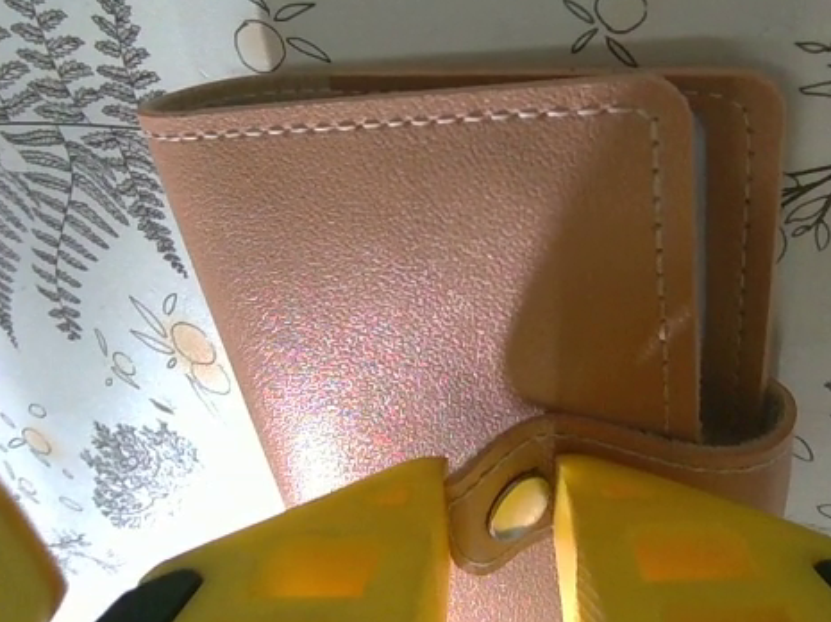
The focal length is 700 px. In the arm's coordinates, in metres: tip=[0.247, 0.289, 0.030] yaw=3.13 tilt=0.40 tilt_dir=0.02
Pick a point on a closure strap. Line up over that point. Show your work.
Closure strap: at (688, 462)
Going straight down, the gripper lands at: (505, 488)
Error right in the image ≈ 0.022 m
Error up in the image ≈ 0.011 m
Image right, in the arm's axes = (cos(yaw), sin(yaw)) = (cos(3.13), sin(3.13)) = (-1.000, 0.012)
Image up, in the arm's axes = (-sin(yaw), cos(yaw)) = (-0.012, -1.000)
Move = error right * image right + error up * image up = 0.022 * (-1.000, 0.012) + 0.011 * (-0.012, -1.000) = (-0.022, -0.011) m
Target = tip + move = (0.247, 0.289) + (-0.022, -0.011) = (0.225, 0.278) m
Distance to move = sqrt((-0.022)^2 + (-0.011)^2) = 0.025 m
Lined up to begin with (within 0.02 m)? 0.025 >= 0.02, so no
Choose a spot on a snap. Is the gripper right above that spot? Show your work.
Snap: at (519, 508)
Going straight down, the gripper lands at: (505, 488)
Error right in the image ≈ 0.003 m
Error up in the image ≈ 0.002 m
Image right, in the arm's axes = (cos(yaw), sin(yaw)) = (cos(3.13), sin(3.13)) = (-1.000, 0.012)
Image up, in the arm's axes = (-sin(yaw), cos(yaw)) = (-0.012, -1.000)
Move = error right * image right + error up * image up = 0.003 * (-1.000, 0.012) + 0.002 * (-0.012, -1.000) = (-0.003, -0.002) m
Target = tip + move = (0.247, 0.289) + (-0.003, -0.002) = (0.244, 0.287) m
Distance to move = sqrt((-0.003)^2 + (-0.002)^2) = 0.004 m
Lined up (within 0.02 m)? 0.004 < 0.02, so yes
